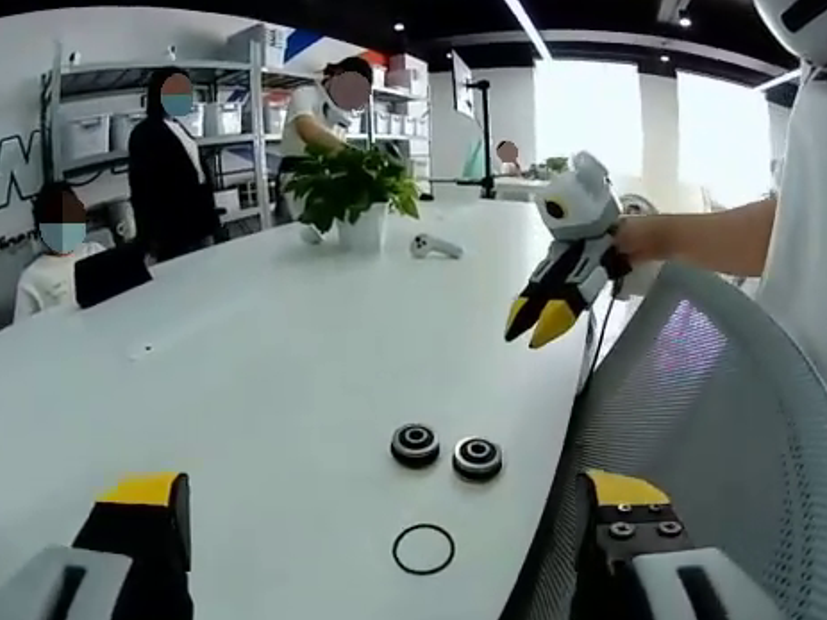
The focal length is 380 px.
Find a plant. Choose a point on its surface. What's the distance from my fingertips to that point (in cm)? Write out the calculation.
Where the fingertips would meet: pixel (406, 482), depth ≈ 11.6 cm
Plant: pixel (338, 184), depth ≈ 92.4 cm
Forward = object depth - fingertip depth = 92.4 - 11.6 = 80.8 cm
Right of the fingertips ≈ -14.9 cm
Down from the fingertips ≈ -36.6 cm
Straight-line distance = √(forward² + right² + down²) = √(80.8² + (-14.9)² + (-36.6)²) = 89.9 cm
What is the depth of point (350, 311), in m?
0.640
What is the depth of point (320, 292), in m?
0.735
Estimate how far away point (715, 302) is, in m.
0.227
